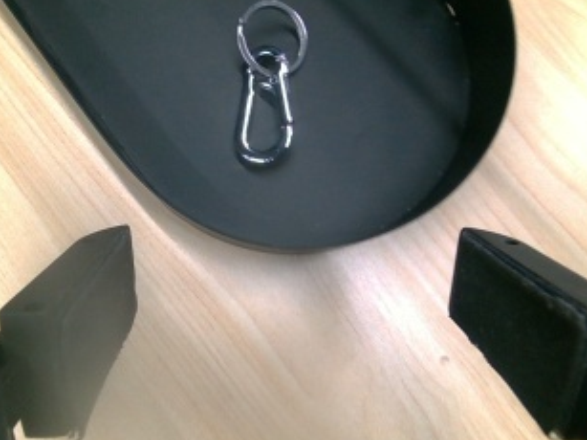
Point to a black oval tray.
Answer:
[444,175]

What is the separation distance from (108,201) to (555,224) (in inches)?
7.17

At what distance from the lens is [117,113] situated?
16.6cm

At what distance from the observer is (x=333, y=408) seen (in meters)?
0.156

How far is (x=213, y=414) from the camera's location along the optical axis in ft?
0.492

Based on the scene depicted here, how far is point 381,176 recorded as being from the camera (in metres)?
0.172

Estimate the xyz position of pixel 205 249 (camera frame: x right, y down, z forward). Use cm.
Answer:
(-3.5, 1.2, 16.0)

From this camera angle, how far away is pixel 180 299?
15.6 cm

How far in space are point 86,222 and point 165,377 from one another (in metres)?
0.067

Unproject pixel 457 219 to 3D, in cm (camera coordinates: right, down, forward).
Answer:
(6.6, 0.0, 17.5)

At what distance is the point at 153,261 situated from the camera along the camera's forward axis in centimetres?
15.7

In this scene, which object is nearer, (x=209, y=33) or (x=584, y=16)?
(x=209, y=33)

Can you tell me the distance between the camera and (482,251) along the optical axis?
8.9 centimetres

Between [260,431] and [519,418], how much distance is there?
9.8cm

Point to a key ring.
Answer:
(266, 100)

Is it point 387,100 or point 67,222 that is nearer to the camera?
point 67,222

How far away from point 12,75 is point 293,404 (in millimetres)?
174

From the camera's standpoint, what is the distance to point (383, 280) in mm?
167

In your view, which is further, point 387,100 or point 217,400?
point 387,100
